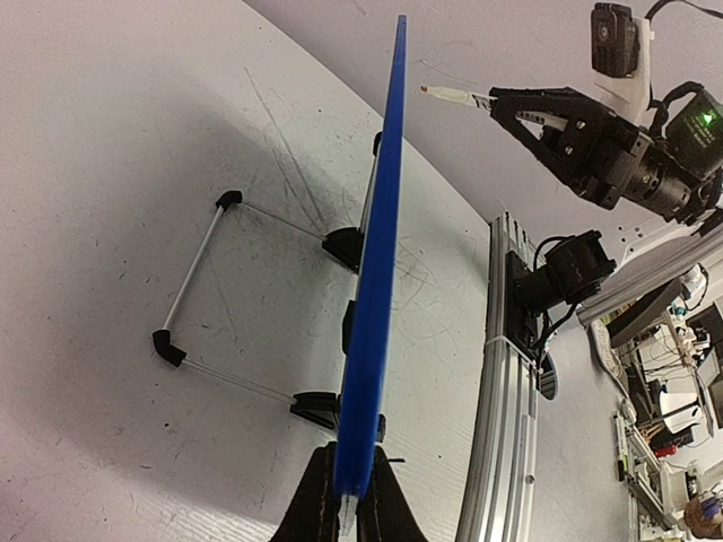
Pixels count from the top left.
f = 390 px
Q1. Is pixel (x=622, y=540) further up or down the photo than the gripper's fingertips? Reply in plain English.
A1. Pixel (x=622, y=540) is further down in the photo.

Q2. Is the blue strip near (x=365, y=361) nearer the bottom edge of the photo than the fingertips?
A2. No.

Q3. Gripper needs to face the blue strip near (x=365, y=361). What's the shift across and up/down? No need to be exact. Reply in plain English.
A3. The end effector points straight at the blue strip near (x=365, y=361) after shifting 0 cm to the right and 5 cm up.

